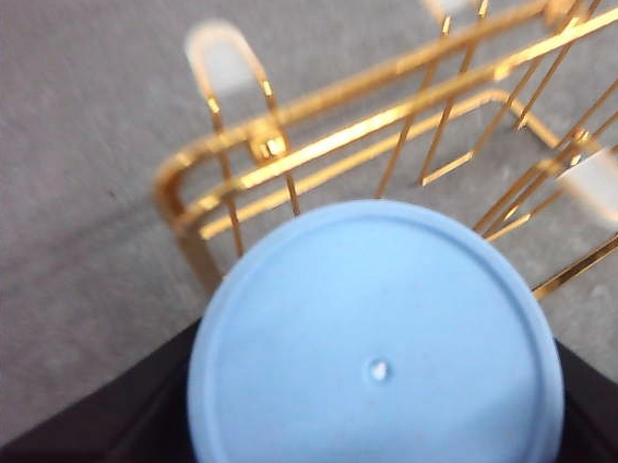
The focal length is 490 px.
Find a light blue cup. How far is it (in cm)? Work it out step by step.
Pixel: (371, 336)
Edges: (199, 333), (549, 333)
Apparent size = 549 - 199 = 350 px
Physical size ≈ 5.4 cm
Depth = focal length · physical size / apparent size = 490 · 5.4 / 350 = 7.6 cm
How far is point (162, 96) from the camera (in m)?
0.319
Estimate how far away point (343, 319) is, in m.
0.078
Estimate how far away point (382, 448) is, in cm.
7.2
